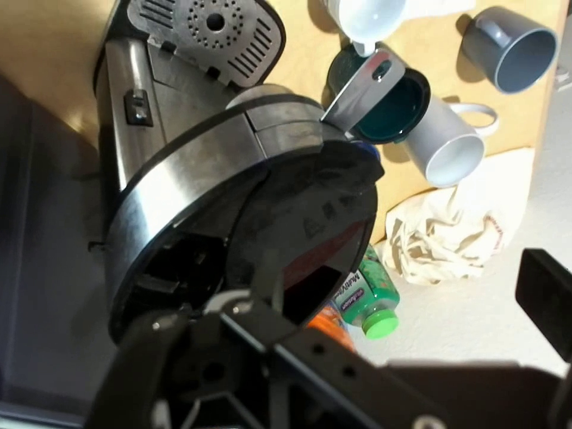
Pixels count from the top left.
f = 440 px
Operator: Determine whether the dark flat disc near <301, 232> is positioned farther from the camera than the spot at <507, 320>.
1: Yes
2: No
Robot: 2
Operator: How far does the camera sit from the spot at <199, 52>?
1: 1466mm
2: 838mm
3: 2563mm
4: 479mm
Robot: 4
Operator: Say how far the dark flat disc near <301, 232> is from the spot at <507, 320>.
1: 694mm
2: 324mm
Robot: 1
Operator: Guess how far the spot at <81, 165> is from the lens.
1: 253mm
2: 72mm
3: 476mm
4: 135mm
Robot: 3
